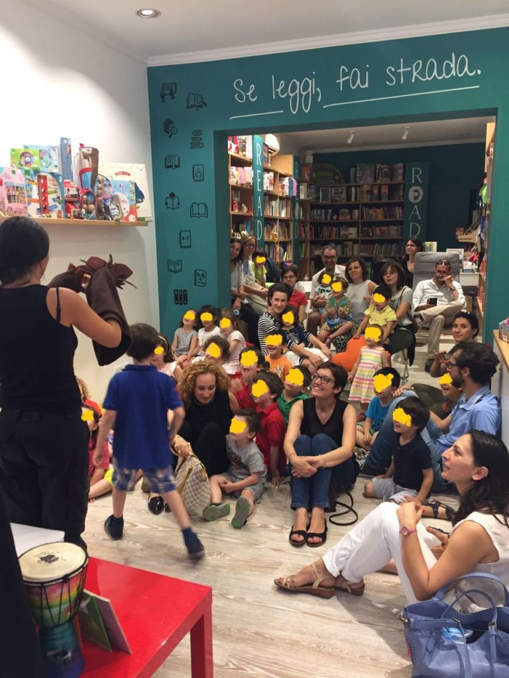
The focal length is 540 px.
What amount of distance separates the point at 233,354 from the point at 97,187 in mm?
1528

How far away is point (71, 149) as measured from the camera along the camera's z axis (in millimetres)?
3506

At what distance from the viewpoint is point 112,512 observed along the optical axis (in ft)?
8.90

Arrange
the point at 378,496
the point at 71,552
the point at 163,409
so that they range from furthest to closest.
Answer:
the point at 378,496 > the point at 163,409 > the point at 71,552

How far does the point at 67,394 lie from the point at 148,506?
1332 millimetres

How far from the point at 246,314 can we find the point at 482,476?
3555mm

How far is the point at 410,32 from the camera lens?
375 centimetres

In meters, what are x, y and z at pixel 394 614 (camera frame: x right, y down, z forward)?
(0.51, 1.00, 1.95)

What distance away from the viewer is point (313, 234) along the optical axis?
10469 millimetres

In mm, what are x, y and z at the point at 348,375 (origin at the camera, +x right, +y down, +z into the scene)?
(739, 283, 4207)

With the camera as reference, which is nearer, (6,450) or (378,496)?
(6,450)

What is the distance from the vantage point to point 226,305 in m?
4.80

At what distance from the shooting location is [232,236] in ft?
18.4

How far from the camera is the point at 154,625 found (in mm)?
1154

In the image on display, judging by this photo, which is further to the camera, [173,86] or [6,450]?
[173,86]

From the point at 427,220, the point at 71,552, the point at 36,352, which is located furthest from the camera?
the point at 427,220

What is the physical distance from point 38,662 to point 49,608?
125mm

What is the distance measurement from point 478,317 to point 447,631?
5.13 metres

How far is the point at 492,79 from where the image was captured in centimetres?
365

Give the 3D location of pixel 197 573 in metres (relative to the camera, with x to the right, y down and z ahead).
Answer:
(-0.23, 0.95, 2.18)

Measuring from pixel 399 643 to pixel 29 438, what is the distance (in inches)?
54.3

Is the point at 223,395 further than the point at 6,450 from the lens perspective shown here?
Yes

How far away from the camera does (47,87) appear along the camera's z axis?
3.40 m
